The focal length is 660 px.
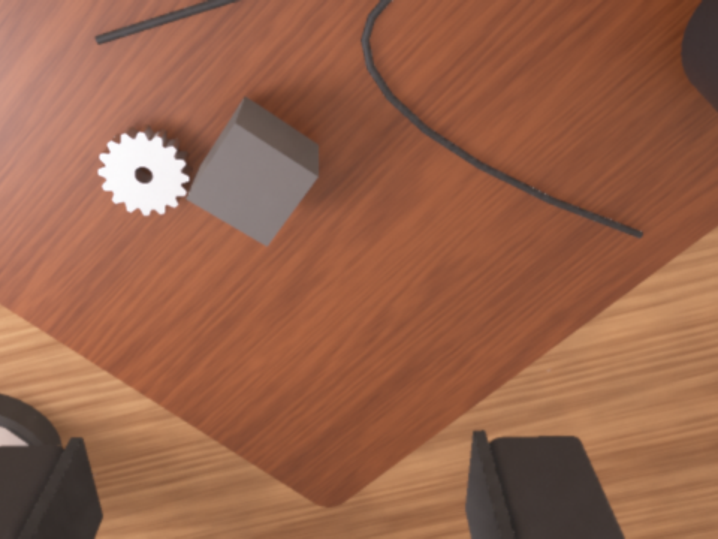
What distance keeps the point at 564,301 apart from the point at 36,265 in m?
0.31

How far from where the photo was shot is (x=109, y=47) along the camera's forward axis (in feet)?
1.05

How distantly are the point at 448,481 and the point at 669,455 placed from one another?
0.16 metres

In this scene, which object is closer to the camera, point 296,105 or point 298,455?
point 296,105

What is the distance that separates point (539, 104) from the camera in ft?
1.13

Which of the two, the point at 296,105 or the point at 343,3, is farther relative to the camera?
the point at 296,105

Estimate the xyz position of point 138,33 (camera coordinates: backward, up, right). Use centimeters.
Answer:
(-31.7, 11.2, -10.5)

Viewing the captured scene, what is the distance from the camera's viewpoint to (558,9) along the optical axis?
32.1 centimetres

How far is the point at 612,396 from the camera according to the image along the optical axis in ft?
1.46

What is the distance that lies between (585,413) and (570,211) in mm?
158

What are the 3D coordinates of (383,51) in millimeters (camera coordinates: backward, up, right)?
(-327, 107, 12)

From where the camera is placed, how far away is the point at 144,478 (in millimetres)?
462

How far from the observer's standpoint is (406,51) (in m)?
0.33

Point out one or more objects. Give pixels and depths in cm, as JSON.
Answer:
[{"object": "gear", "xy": [151, 156], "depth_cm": 33.4}, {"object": "block", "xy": [256, 172], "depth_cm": 30.8}]

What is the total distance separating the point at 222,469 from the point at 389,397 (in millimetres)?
130

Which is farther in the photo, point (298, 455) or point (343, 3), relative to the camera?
point (298, 455)

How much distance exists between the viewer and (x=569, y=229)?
381 millimetres

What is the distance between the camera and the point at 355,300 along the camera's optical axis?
39.8cm
